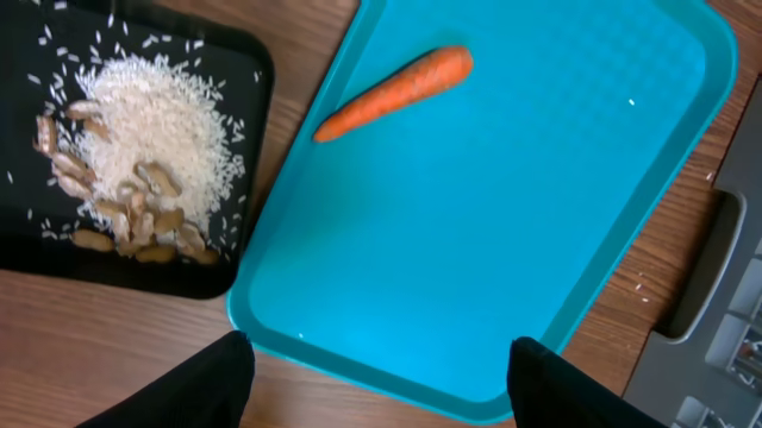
Q1. If you number the objects in this photo along a horizontal line so that the carrot gets a smaller number than the rice, do you start counting from the right or left?
a. left
b. right
A1. b. right

Q2. Dragging the rice to the left in the image: away from the centre or toward the centre?
a. away from the centre
b. toward the centre
A2. a. away from the centre

